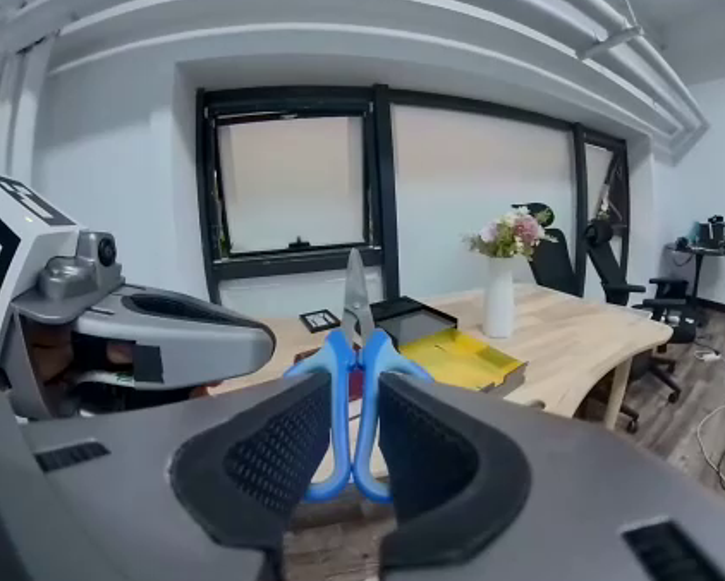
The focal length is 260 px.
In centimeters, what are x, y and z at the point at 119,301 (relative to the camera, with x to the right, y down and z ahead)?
(-13.6, 1.1, 11.4)

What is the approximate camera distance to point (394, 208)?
1.28 metres

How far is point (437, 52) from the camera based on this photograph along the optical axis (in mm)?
881

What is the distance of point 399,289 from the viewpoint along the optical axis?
4.598 ft

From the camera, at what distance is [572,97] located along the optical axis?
111.2 centimetres

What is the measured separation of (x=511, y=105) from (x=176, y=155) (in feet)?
6.41

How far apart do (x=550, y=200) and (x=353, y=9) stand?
1.82 metres

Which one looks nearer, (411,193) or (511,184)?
(411,193)

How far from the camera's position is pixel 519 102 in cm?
125.5

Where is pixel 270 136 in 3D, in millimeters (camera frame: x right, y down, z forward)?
(-494, -809, 1178)

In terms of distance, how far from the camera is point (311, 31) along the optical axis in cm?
73.7

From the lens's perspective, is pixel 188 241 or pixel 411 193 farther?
pixel 411 193

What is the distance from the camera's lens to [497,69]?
0.97 m

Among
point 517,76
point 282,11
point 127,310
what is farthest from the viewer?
point 517,76

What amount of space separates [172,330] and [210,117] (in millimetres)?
1369

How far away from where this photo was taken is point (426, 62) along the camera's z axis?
88.5cm

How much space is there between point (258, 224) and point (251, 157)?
1.217 feet

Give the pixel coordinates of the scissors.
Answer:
(349, 387)
